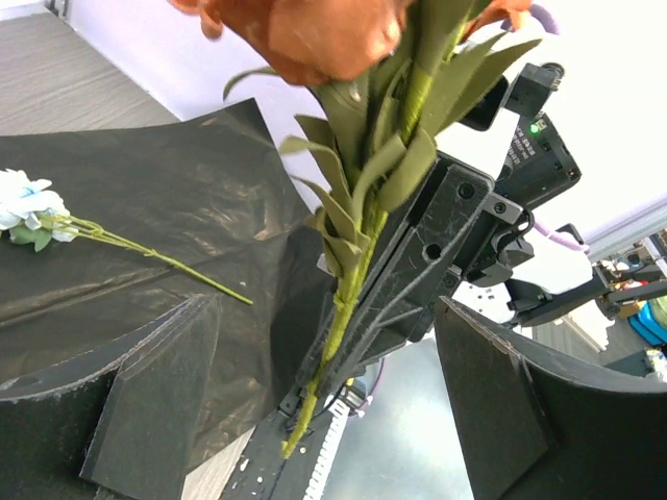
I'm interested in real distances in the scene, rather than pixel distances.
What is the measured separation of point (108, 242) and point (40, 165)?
5.87 inches

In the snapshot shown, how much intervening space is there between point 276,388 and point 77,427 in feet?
1.886

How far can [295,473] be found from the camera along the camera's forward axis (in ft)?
1.835

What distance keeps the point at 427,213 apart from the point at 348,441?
0.544m

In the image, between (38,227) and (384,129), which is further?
(38,227)

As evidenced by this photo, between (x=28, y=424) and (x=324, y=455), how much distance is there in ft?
2.008

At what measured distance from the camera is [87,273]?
531 millimetres

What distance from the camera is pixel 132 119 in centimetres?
71.4

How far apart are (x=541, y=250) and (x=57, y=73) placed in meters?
0.775

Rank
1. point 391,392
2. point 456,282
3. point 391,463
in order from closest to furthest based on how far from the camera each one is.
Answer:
point 456,282 → point 391,463 → point 391,392

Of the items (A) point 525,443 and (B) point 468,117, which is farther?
(B) point 468,117

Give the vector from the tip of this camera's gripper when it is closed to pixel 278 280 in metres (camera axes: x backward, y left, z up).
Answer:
(-0.564, 0.094, -0.031)

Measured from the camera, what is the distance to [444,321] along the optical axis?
13.4 cm

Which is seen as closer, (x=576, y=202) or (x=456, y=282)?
(x=456, y=282)

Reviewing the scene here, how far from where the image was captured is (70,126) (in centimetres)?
63.3

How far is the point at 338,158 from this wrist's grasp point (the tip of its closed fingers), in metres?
0.056

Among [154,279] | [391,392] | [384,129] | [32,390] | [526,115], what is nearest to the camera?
[32,390]

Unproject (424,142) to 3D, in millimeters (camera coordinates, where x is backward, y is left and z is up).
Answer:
(-120, -26, 32)

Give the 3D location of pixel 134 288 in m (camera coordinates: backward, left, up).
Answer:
(-0.559, 0.275, -0.049)

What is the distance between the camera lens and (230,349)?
597mm

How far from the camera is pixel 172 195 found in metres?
0.677

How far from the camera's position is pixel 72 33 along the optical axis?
737 mm

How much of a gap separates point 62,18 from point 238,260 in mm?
568

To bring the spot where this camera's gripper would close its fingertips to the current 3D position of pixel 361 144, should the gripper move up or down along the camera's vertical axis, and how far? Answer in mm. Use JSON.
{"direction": "up", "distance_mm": 49}

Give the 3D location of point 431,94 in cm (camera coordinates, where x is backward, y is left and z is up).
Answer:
(-11.6, -2.8, 4.5)

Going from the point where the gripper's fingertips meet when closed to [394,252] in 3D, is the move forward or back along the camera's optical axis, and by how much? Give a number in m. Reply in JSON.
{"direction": "forward", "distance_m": 0.045}

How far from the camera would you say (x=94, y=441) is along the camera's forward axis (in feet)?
0.221
